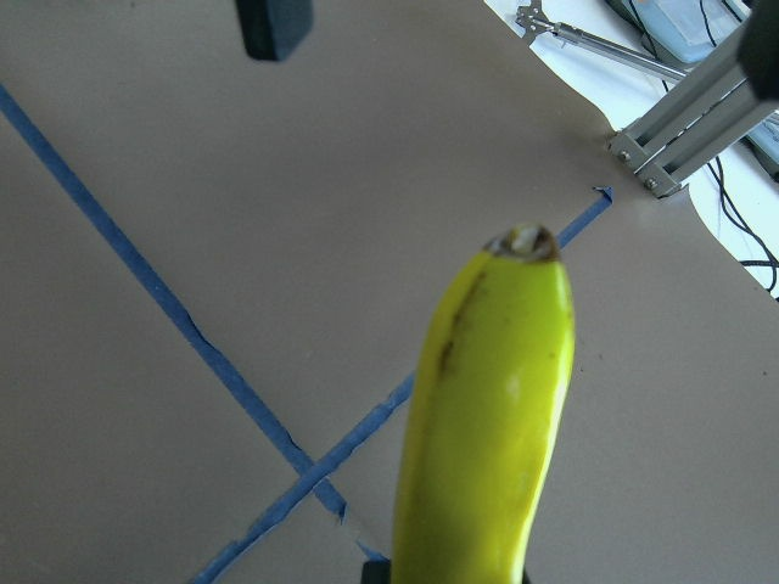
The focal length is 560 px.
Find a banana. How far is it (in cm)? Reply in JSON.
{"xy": [496, 359], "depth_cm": 11.1}
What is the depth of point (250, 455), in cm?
29.1
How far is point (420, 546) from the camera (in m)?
0.115
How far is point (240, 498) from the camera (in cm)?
28.1
